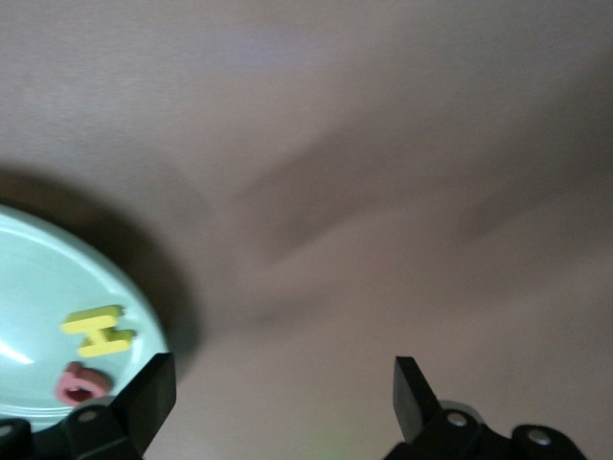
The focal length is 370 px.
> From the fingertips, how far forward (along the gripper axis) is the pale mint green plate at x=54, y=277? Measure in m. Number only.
0.047
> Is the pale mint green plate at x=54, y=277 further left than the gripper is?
Yes
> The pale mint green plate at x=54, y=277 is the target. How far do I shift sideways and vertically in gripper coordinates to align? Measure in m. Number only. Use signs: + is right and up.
-0.134, 0.034
